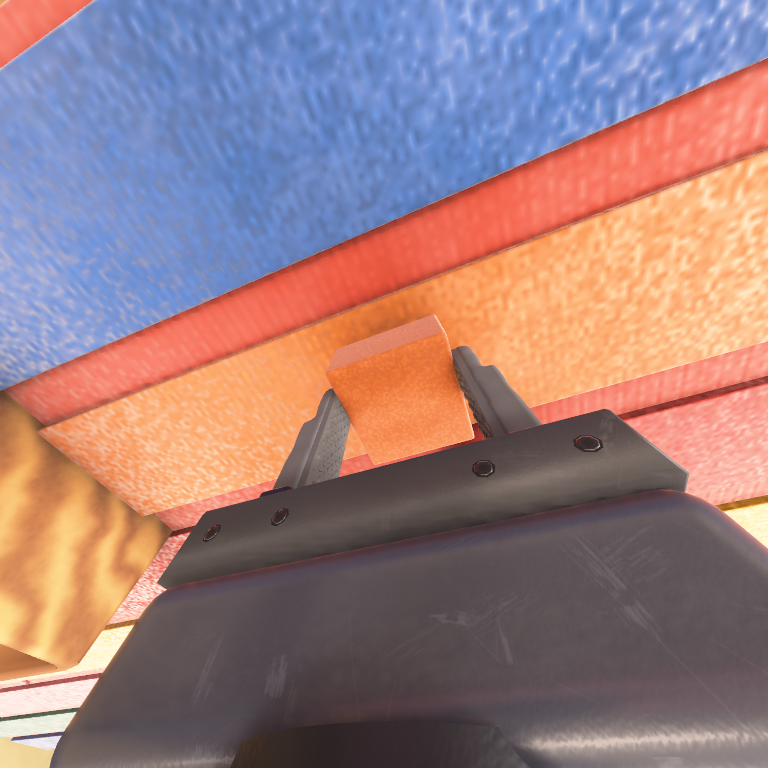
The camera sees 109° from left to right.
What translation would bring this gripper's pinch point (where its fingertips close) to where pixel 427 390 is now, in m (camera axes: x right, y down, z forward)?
(0.015, 0.004, -0.013)

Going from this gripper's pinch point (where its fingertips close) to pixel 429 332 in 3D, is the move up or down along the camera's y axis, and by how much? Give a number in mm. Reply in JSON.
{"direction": "up", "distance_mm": 25}

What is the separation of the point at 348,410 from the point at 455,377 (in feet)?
0.20

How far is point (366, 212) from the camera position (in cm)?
15.8

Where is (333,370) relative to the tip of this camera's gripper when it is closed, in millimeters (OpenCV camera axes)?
(-34, -6, -17)

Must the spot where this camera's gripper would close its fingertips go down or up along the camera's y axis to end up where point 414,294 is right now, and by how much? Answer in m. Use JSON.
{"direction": "up", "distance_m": 0.059}

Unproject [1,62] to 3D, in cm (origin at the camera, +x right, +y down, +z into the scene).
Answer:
(-19.0, -16.0, 13.5)

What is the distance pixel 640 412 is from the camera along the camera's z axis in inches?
9.05

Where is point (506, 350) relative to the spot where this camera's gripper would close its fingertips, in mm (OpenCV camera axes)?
(82, -24, 43)

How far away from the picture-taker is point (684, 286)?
17.7cm

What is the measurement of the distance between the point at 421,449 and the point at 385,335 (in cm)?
7.1

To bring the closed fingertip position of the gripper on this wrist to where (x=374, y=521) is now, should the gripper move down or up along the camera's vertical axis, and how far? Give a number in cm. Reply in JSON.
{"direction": "down", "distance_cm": 2.9}

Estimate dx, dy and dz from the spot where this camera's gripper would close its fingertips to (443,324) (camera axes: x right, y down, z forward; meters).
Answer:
(0.034, -0.041, 0.034)

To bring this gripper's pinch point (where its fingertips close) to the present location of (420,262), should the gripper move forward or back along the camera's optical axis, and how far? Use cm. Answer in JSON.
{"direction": "forward", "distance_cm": 2.2}

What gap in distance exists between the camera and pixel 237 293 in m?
0.19

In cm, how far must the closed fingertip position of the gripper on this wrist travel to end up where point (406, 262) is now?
8.3

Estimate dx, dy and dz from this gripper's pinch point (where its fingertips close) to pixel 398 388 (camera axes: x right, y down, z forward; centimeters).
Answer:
(0.0, 0.3, -1.3)

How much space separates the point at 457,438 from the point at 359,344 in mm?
80

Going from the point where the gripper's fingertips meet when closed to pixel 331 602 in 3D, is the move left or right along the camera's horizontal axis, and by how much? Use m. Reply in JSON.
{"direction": "left", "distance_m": 0.017}

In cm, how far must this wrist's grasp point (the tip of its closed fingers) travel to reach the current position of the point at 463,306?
7.5
